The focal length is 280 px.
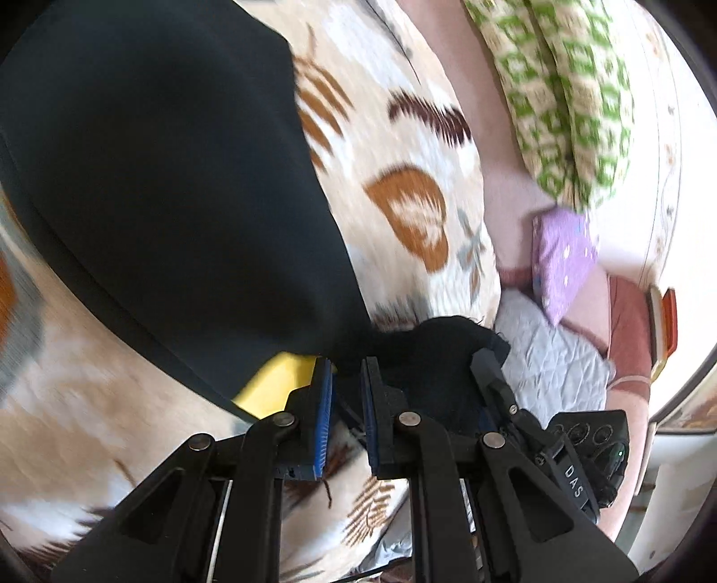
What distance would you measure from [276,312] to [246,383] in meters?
0.04

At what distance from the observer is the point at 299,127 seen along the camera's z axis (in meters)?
0.14

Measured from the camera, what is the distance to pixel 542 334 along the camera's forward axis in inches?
17.83

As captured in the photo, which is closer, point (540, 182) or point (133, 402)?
point (133, 402)

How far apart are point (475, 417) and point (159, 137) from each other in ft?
0.73

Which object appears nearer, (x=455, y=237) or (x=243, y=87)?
(x=243, y=87)

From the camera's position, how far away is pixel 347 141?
18.3 cm

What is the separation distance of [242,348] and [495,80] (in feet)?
1.46

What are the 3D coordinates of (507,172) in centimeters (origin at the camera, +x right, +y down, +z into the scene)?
(26.9, -20.1, 36.8)

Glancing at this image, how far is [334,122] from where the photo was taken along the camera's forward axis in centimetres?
17.0

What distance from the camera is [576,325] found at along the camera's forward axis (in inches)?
19.56

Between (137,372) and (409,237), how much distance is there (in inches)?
9.43

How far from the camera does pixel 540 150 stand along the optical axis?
0.881 ft

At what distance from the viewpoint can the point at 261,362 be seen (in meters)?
0.14

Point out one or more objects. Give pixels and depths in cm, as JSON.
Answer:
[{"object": "leaf-print blanket", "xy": [416, 188], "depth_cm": 25.6}]

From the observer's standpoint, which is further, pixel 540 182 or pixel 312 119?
pixel 540 182

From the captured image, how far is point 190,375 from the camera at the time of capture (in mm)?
117

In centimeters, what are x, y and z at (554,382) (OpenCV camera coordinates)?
(41.5, 17.5, 40.9)
